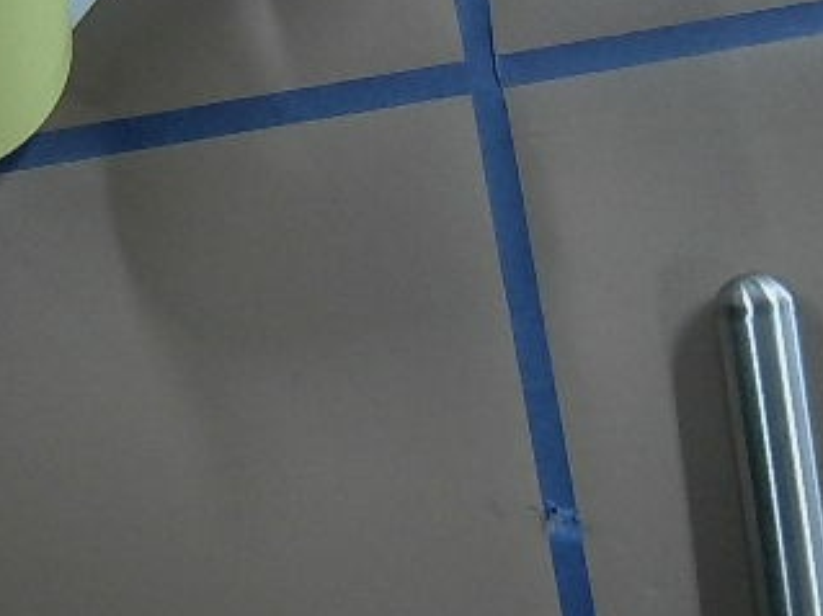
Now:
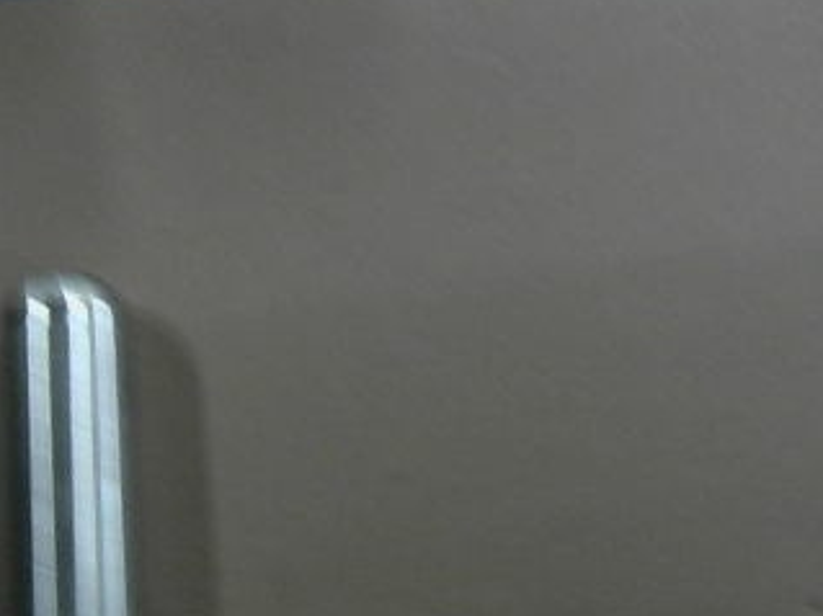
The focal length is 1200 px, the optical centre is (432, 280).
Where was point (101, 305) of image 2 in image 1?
[787, 297]
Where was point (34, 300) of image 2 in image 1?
[747, 297]
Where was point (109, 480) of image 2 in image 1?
[803, 412]
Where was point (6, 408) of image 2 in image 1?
[702, 360]
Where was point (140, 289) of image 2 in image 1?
[784, 273]
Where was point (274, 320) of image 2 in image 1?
out of view
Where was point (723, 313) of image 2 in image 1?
out of view
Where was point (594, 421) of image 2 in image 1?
out of view
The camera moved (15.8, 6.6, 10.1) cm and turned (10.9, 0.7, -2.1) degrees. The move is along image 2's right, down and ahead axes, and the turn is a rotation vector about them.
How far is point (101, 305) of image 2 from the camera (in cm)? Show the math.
In image 1: (787, 297)
Lens distortion: small
Without the rotation = (787, 297) rotated by (-10.9, -0.7, 2.1) degrees = (774, 541)
Parallax in x = 774 - 101 = 673 px
Pixels from centre = 774 - 432 = 342 px
Depth = (focal length * move right - pixels from centre * move ahead) / parallax = (1200 * 15.8 - 342 * 10.1) / 673 = (18960 - 3454.2) / 673 = 15505.8 / 673 = 23.0 cm
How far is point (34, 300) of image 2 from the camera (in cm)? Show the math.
In image 1: (747, 297)
Lens distortion: small
Without the rotation = (747, 297) rotated by (-10.9, -0.7, 2.1) degrees = (733, 540)
Parallax in x = 733 - 34 = 699 px
Pixels from centre = 733 - 432 = 301 px
Depth = (focal length * move right - pixels from centre * move ahead) / parallax = (1200 * 15.8 - 301 * 10.1) / 699 = (18960 - 3040.1) / 699 = 15919.9 / 699 = 22.8 cm
